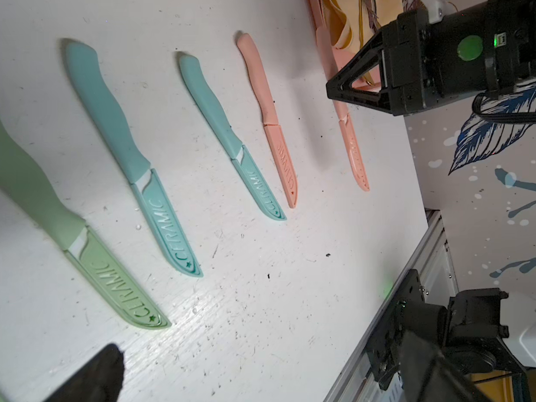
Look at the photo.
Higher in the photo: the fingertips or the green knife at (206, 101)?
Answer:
the green knife at (206, 101)
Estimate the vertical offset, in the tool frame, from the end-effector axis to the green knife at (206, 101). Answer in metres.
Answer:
0.04 up
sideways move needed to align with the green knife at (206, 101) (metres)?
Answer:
0.05 to the left
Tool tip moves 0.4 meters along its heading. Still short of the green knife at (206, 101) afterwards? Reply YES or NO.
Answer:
NO
